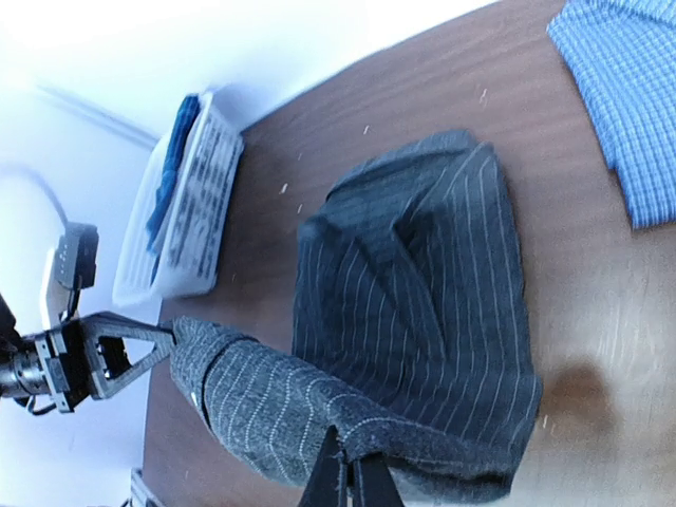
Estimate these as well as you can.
Looking through the camera, pixel (242, 306) is about 44.8cm away.
The range from the camera to pixel (376, 189) is 33.7cm.
Pixel (262, 142) lies at roughly 55.3cm from the camera.
The depth of pixel (632, 339) is 16.9cm.
